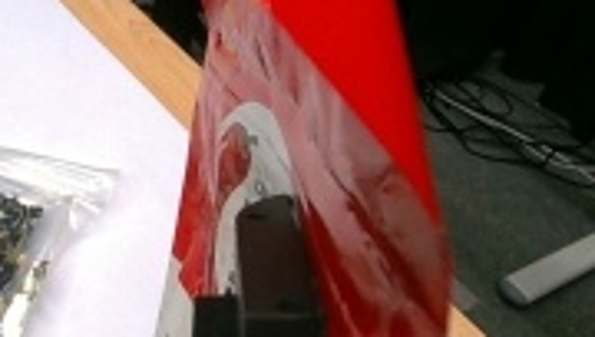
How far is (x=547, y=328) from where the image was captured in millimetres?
1427

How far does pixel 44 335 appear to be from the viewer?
324mm

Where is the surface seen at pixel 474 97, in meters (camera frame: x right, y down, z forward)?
(0.484, -0.194, 2.048)

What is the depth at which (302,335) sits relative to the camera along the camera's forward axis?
0.08 metres

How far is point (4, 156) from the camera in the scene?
1.268 feet

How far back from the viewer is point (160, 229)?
398mm

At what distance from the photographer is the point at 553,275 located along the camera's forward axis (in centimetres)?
150.7

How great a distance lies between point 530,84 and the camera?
2.19 m

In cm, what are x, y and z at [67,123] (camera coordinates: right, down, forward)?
(-14.5, -2.8, 44.5)

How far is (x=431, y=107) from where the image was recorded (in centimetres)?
194.8

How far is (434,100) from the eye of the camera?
1.98 meters

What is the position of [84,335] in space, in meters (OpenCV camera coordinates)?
(-0.101, 0.079, 0.331)

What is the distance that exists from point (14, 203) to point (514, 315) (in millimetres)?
1238
